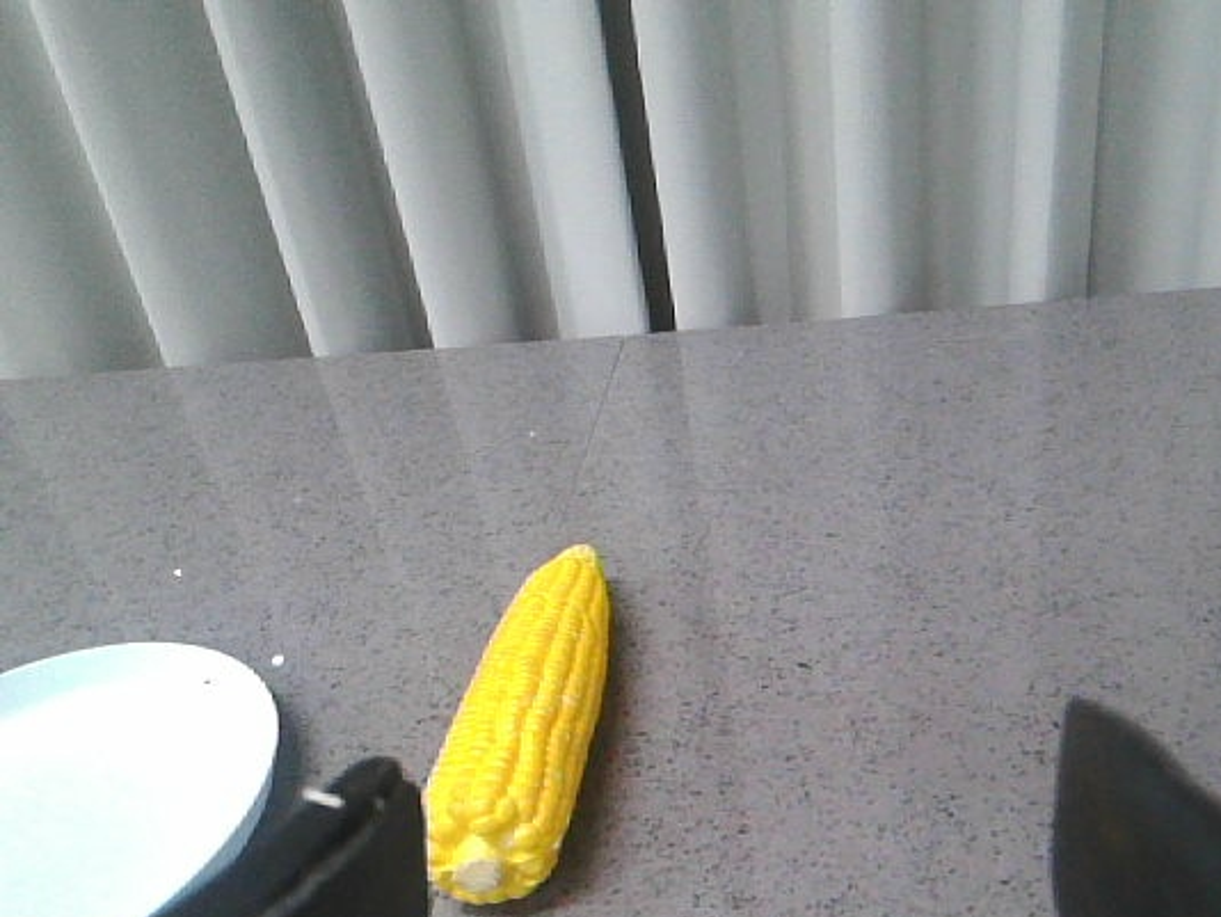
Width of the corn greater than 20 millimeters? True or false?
True
